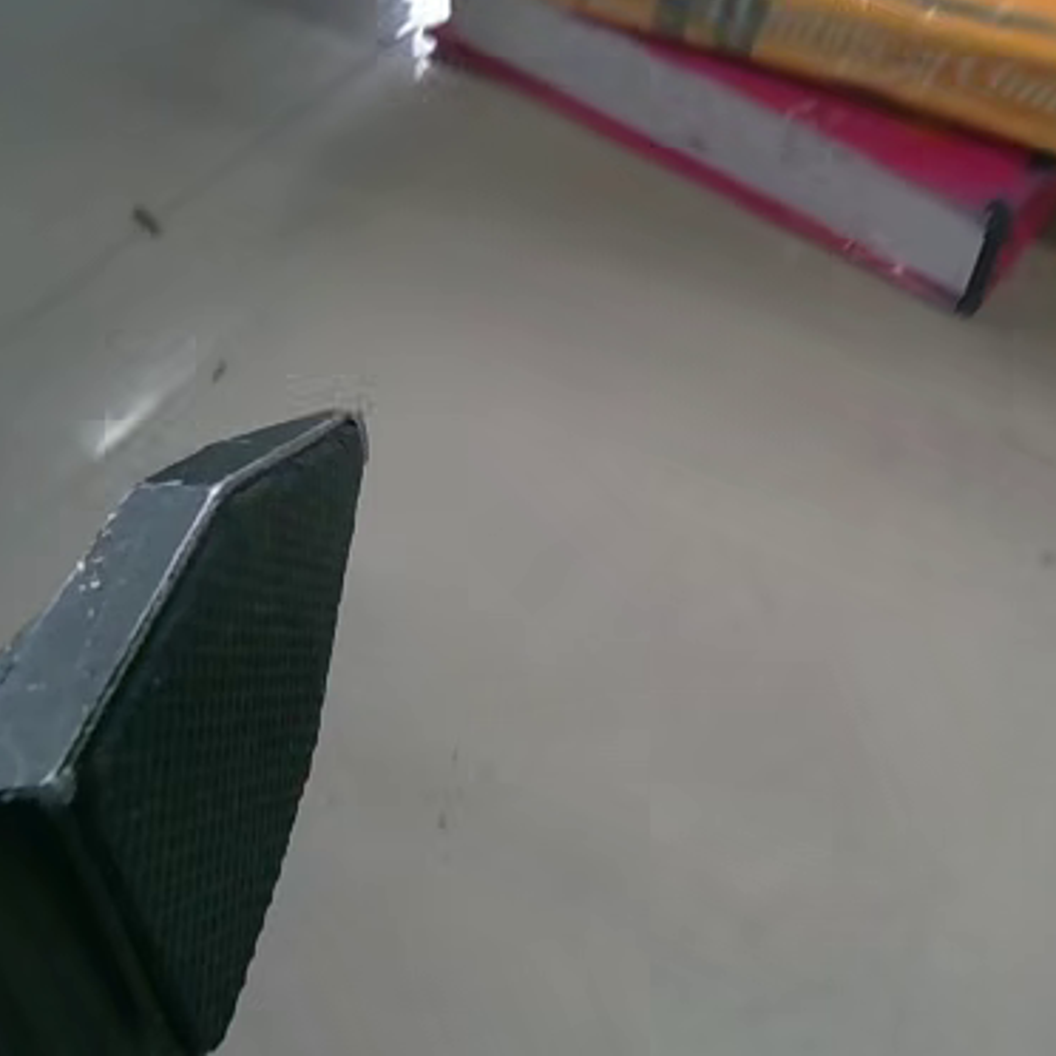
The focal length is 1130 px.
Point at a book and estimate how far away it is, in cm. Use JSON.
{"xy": [938, 205], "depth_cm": 21.5}
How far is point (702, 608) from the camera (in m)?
0.174
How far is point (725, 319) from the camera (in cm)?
21.8
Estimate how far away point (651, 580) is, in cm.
17.7
